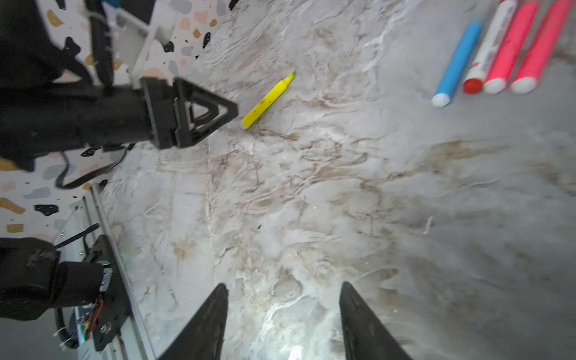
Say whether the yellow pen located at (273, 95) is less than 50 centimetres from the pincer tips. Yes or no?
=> Yes
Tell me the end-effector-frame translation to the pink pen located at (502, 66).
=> Right: 21.3 centimetres; up: 8.9 centimetres; forward: 15.5 centimetres
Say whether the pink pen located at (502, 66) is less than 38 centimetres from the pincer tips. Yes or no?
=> Yes
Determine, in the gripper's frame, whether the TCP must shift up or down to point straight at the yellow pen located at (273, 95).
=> Up
